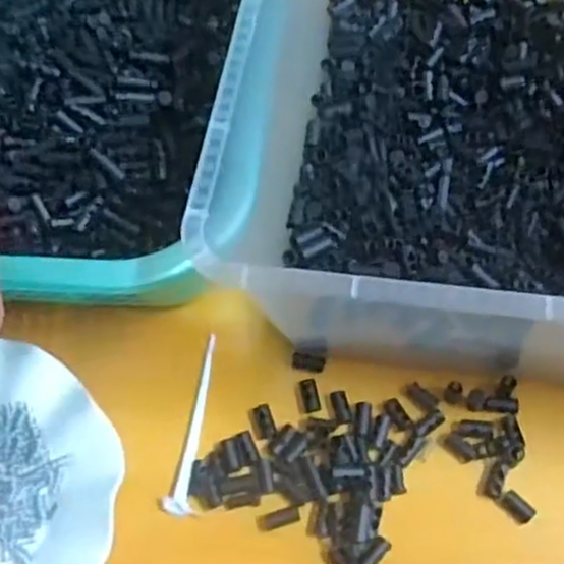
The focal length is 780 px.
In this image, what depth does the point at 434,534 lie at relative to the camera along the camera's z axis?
0.39 meters

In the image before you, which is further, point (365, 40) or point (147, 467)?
point (365, 40)

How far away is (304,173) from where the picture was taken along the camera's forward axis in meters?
0.45

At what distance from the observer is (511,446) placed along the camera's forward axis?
0.40m

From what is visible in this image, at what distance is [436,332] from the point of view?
433 mm

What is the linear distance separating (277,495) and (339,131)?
213mm

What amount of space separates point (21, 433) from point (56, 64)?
0.23 metres

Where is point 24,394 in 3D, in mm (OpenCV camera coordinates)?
(-137, 62, 438)

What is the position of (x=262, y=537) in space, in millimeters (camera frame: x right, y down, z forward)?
(-10, 133, 404)

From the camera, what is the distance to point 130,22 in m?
0.54

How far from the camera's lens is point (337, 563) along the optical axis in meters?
0.39

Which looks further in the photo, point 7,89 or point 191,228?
point 7,89

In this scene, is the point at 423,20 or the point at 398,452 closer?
the point at 398,452

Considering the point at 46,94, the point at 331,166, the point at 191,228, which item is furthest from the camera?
the point at 46,94

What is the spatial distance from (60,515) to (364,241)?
0.21m

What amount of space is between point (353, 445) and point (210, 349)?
0.10 m

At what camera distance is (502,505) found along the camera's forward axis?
39.3cm

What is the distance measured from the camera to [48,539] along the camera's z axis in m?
0.41

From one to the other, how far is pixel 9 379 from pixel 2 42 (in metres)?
0.23

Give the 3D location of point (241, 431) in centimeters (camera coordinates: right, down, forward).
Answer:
(-2.1, 8.2, 42.7)

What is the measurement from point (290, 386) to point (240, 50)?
0.18 meters

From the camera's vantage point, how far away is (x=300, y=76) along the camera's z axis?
474 mm

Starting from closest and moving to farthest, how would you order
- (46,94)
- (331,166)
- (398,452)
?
(398,452)
(331,166)
(46,94)
